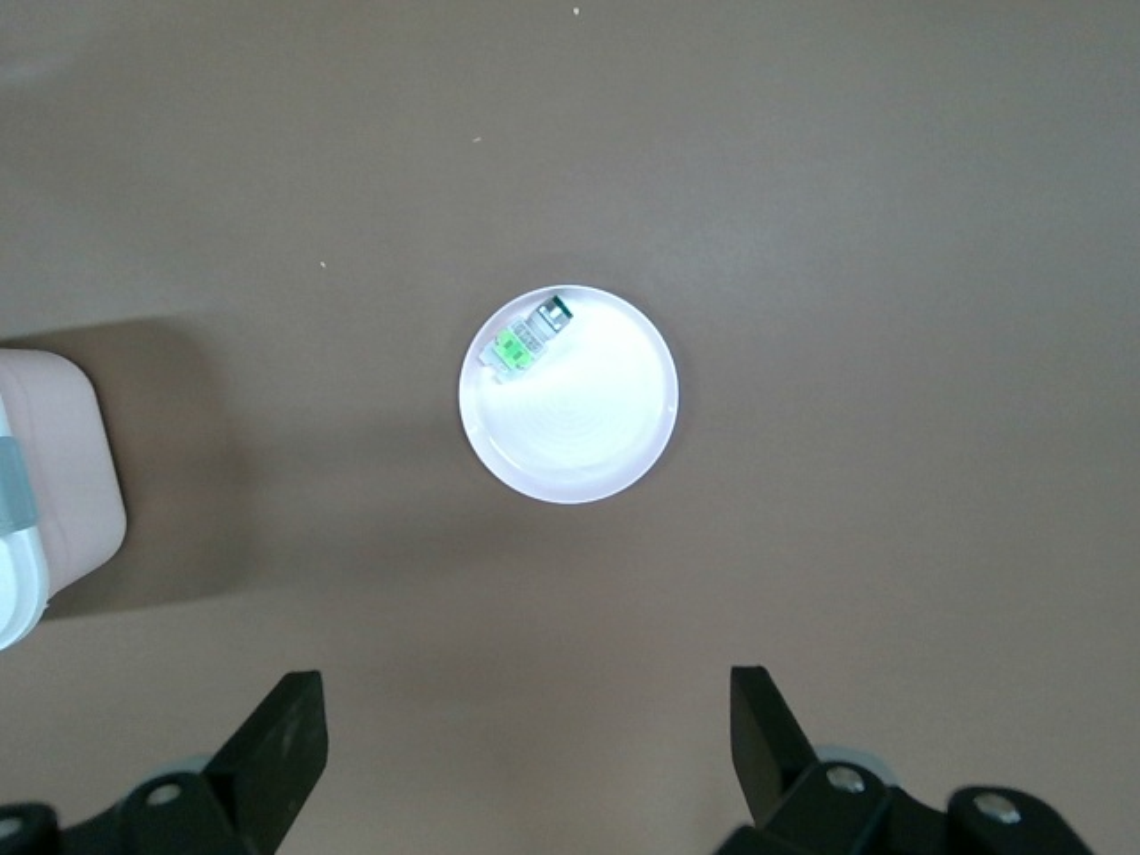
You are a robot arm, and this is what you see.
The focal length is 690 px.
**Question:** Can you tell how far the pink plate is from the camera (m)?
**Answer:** ~0.600 m

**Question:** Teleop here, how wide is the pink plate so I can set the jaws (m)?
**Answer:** ~0.188 m

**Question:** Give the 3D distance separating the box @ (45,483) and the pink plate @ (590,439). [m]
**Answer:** ~0.420 m

